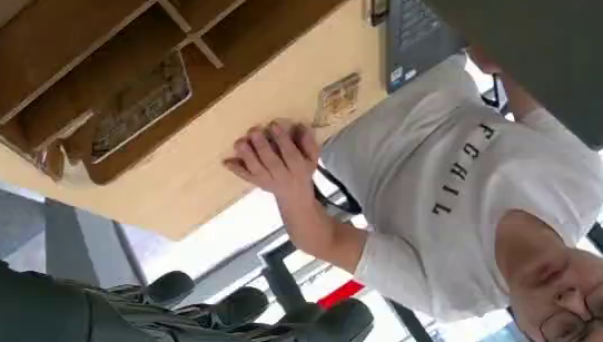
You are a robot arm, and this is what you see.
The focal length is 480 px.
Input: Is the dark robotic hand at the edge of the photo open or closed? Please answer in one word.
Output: Open
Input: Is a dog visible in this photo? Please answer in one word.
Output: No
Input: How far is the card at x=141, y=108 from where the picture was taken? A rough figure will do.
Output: From the viewpoint of this photo, the card at x=141, y=108 is 0.21 metres away.
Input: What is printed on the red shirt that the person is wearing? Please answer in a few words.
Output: The shirt is white, with dark letters.
